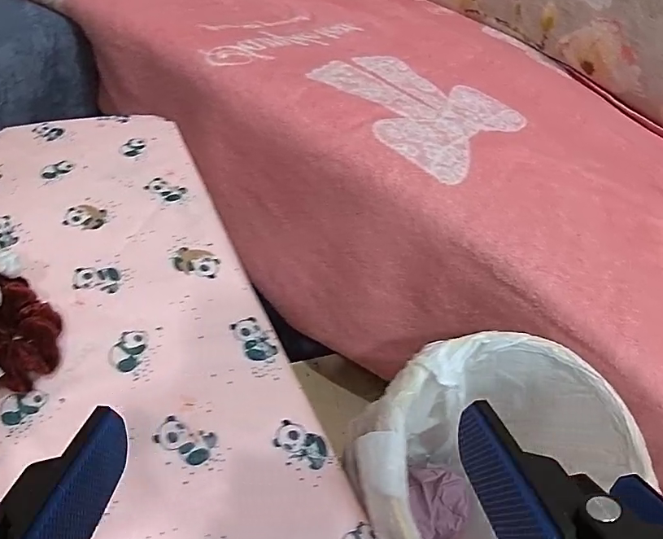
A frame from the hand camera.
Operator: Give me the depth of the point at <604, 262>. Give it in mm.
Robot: around 455 mm
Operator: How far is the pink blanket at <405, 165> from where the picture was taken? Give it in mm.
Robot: around 455 mm
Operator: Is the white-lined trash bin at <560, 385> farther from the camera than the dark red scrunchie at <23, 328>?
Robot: yes
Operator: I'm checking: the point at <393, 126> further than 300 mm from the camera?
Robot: yes
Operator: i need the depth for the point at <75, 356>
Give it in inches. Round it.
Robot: around 11 in
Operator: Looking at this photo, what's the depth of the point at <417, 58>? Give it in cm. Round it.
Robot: around 66 cm
